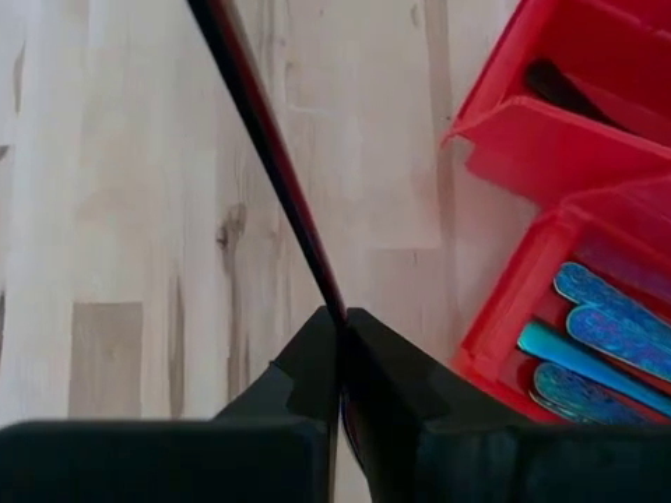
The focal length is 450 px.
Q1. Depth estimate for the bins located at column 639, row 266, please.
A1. 0.233 m.

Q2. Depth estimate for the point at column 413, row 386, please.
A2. 0.068 m.

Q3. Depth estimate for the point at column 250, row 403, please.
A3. 0.061 m.

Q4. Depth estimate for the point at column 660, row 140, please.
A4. 0.272 m.

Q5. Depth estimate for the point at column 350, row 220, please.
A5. 0.267 m.

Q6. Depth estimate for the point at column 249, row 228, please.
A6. 0.267 m.

